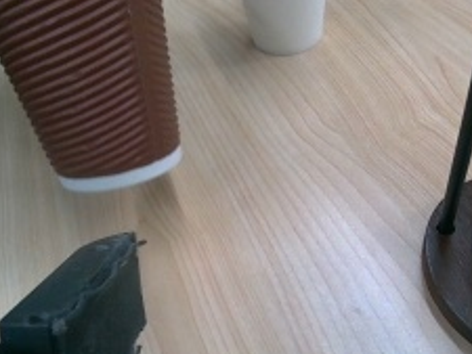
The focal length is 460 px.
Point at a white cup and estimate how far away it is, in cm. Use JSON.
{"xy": [284, 5], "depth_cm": 30.7}
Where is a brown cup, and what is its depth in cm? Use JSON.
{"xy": [76, 32], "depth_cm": 17.4}
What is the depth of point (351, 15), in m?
0.36
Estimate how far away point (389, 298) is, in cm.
21.4
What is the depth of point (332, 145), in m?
0.28
